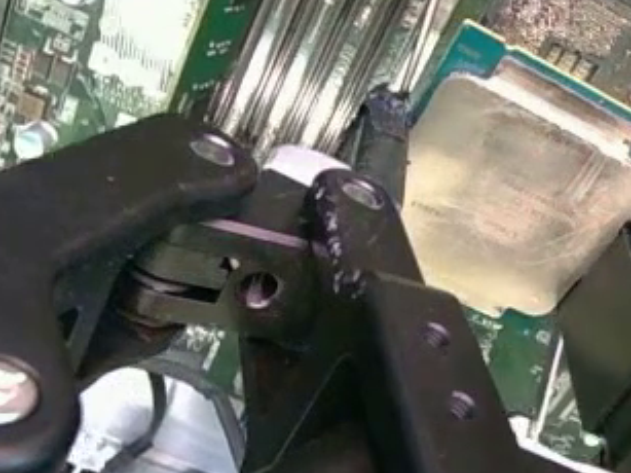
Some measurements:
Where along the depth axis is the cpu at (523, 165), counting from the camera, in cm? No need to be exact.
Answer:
14 cm
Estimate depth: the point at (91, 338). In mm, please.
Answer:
98 mm
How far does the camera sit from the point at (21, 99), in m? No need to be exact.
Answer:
0.23 m
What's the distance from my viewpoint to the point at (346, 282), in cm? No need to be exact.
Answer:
9 cm
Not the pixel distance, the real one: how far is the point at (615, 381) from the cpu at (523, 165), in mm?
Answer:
40 mm
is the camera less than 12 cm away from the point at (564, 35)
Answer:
No
